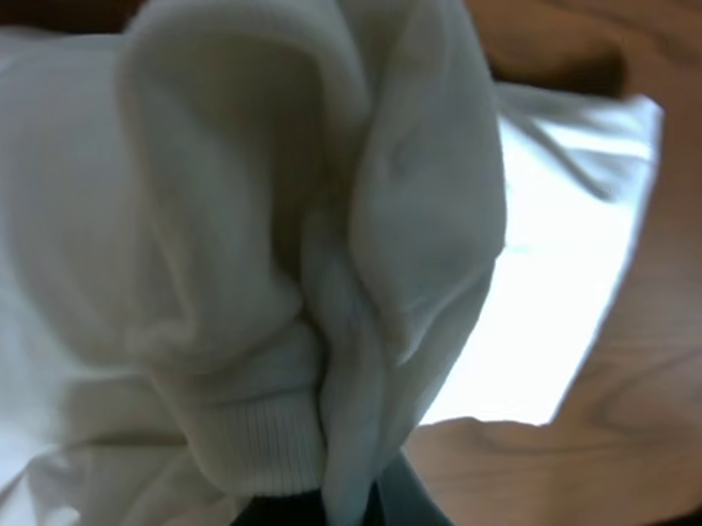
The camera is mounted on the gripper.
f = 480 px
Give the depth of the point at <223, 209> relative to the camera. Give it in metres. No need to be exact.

Somewhere near 0.08 metres.

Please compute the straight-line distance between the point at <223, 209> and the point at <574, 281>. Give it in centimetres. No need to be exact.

Roughly 22 centimetres.

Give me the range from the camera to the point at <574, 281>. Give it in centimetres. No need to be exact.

Its depth is about 25 centimetres.

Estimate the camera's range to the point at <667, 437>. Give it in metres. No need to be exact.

About 0.37 metres from the camera.

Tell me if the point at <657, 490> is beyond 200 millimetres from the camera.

Yes.

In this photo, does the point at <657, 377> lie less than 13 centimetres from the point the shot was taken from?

No.

